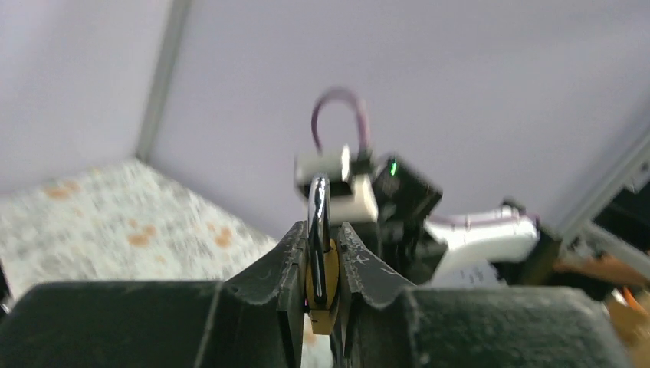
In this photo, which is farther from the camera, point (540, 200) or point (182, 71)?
point (182, 71)

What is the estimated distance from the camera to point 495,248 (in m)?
0.441

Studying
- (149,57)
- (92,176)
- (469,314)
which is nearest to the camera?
(469,314)

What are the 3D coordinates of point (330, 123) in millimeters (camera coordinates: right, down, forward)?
(10, -154, 789)

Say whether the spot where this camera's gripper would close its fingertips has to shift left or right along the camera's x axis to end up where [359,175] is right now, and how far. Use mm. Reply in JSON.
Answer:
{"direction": "right", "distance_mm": 26}

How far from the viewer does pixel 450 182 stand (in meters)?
0.767

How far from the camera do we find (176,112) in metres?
0.873

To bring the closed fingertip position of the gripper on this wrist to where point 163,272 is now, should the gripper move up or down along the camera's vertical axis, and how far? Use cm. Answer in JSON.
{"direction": "down", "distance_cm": 14.3}

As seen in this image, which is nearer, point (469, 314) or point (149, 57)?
point (469, 314)

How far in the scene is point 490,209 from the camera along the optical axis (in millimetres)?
766

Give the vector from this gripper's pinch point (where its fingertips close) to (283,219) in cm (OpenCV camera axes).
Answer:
(-11.7, 6.9, 75.6)

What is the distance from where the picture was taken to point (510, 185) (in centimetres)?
74.1

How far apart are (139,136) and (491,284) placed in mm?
934

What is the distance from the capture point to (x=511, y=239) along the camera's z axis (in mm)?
437

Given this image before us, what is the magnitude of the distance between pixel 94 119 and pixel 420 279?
2.646ft

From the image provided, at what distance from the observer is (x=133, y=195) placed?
30.03 inches

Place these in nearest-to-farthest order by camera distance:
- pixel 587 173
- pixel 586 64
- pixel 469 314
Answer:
pixel 469 314, pixel 586 64, pixel 587 173

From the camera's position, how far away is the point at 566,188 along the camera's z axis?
716 mm

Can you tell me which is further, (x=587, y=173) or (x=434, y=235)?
(x=587, y=173)

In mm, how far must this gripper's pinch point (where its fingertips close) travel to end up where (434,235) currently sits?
255

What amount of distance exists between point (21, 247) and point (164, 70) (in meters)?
0.510

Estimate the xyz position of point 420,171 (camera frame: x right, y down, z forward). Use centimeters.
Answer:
(22.1, -3.8, 77.6)

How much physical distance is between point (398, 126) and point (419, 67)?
0.135 metres

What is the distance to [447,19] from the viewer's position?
66.4 centimetres

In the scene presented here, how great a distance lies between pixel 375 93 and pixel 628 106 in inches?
19.53

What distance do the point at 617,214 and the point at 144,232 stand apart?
3.697ft

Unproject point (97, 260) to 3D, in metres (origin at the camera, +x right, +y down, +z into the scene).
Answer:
(-0.407, 0.130, 0.581)
